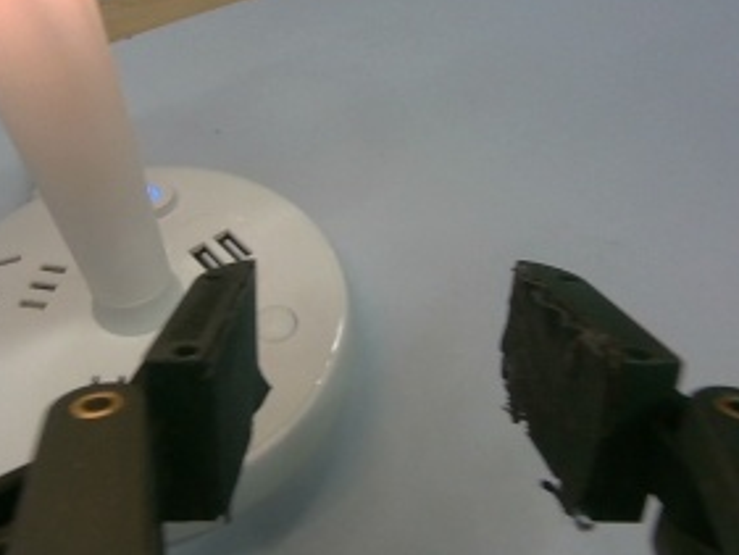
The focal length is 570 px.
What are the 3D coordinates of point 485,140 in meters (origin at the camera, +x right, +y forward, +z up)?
(0.051, 0.260, 0.061)

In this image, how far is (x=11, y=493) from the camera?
6.7 cm

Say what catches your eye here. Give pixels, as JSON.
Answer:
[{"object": "small blue-lit button", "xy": [159, 195]}]

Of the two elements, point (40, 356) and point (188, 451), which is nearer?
point (188, 451)

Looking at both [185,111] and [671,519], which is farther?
[185,111]

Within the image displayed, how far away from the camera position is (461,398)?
0.17 m

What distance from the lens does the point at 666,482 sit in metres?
0.07

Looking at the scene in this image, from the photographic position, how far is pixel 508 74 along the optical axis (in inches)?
11.73

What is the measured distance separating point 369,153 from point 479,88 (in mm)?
79

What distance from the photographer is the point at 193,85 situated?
0.27 meters

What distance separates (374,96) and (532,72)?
0.287ft

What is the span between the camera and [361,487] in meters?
0.15

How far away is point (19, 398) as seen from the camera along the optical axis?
0.13 m

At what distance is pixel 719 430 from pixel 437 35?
0.29 m

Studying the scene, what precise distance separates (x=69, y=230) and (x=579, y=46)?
298 mm

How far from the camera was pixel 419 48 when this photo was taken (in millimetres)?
308

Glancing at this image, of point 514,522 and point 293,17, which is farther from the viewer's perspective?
point 293,17

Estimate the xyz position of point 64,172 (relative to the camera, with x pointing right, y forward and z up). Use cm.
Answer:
(-5.8, 10.5, 2.0)
